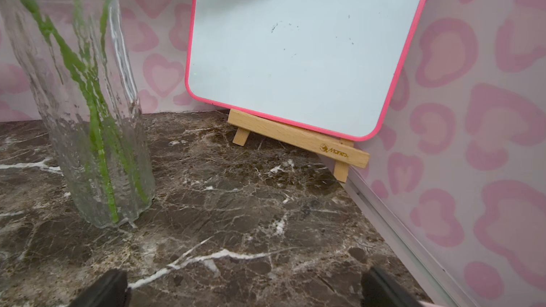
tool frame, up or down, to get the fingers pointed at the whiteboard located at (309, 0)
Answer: up
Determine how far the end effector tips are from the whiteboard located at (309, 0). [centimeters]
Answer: 31.0cm
